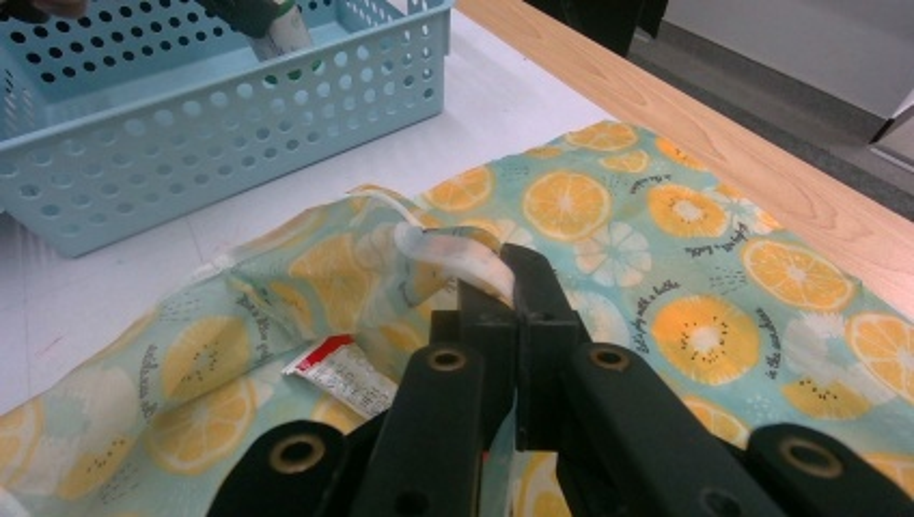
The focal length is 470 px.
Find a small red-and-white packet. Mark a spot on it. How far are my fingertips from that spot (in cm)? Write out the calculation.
Where the fingertips would meet: pixel (492, 285), depth: about 11.2 cm
Small red-and-white packet: pixel (339, 378), depth: about 20.7 cm
Forward = object depth - fingertip depth = 20.7 - 11.2 = 9.5 cm
Right of the fingertips: about -6.0 cm
Down from the fingertips: about 4.7 cm
Straight-line distance = sqrt(forward^2 + right^2 + down^2) = sqrt(9.5^2 + (-6.0)^2 + 4.7^2) = 12.2 cm
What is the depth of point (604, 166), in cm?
29.4
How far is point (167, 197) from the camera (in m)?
0.284
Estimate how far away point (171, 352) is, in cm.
19.1
